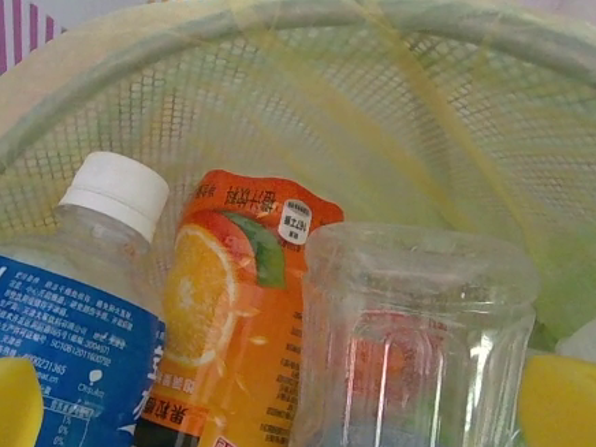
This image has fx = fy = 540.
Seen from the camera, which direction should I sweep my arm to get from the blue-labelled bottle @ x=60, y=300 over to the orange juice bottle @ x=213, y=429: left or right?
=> right
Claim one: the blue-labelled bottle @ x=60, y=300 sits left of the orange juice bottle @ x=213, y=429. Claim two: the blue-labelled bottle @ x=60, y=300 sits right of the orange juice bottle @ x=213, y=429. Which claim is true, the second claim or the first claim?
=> the first claim
